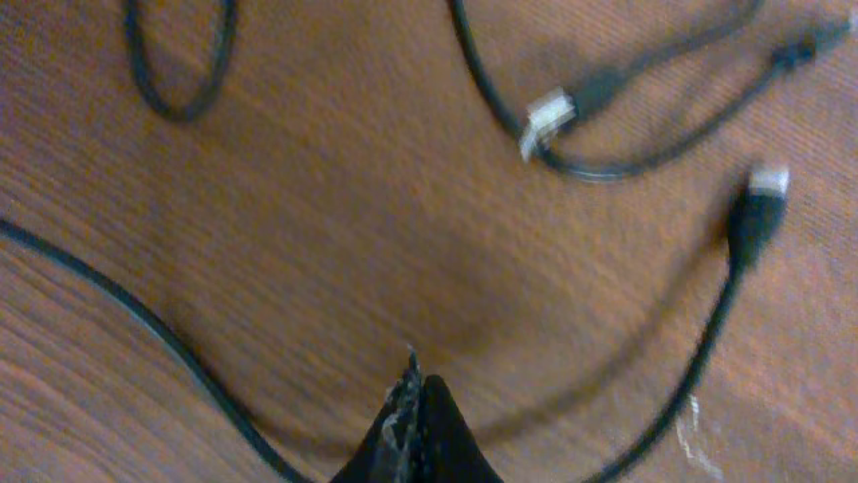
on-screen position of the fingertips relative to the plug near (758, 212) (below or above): below
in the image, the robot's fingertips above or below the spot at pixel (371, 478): above
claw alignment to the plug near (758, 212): 3.4 inches to the right, 1.2 inches up
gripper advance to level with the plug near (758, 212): 1.3 inches
